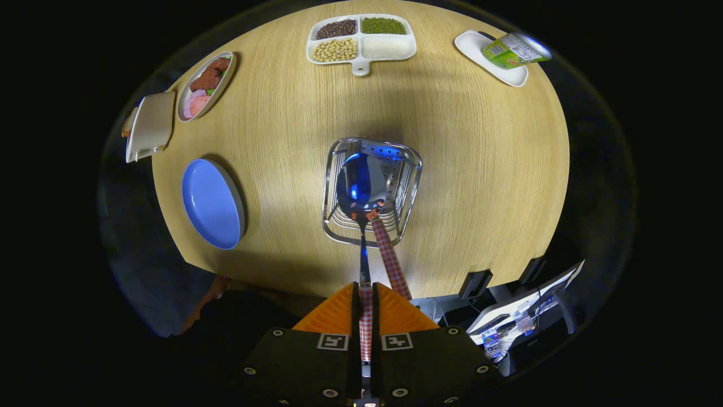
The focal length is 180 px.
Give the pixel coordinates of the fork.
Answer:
[390,254]

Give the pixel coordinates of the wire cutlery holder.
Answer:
[415,181]

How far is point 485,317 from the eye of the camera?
361 mm

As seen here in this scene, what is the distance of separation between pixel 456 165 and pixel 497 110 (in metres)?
0.123

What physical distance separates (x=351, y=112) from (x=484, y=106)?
185mm

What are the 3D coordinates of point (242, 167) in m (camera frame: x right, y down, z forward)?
(-0.207, -0.084, 0.252)

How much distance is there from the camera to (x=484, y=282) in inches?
11.47

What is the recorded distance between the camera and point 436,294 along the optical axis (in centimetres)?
33.5

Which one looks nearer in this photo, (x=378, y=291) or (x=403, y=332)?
(x=403, y=332)

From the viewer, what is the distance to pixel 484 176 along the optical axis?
0.223 m

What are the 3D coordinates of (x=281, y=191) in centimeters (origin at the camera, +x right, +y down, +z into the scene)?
(-13.1, -3.4, 26.5)

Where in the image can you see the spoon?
(361,189)

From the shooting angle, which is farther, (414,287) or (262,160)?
(414,287)

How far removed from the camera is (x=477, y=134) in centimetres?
19.8

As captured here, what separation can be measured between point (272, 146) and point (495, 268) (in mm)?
473

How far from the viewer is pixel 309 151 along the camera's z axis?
23.4 centimetres

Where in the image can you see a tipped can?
(515, 50)

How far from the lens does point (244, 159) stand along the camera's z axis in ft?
0.806

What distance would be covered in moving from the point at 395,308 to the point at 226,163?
0.349 meters

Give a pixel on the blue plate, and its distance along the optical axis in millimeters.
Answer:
(212, 203), 284 millimeters

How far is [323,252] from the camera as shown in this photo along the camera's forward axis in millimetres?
309

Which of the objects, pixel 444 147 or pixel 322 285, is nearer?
pixel 444 147

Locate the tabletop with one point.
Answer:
(480,169)
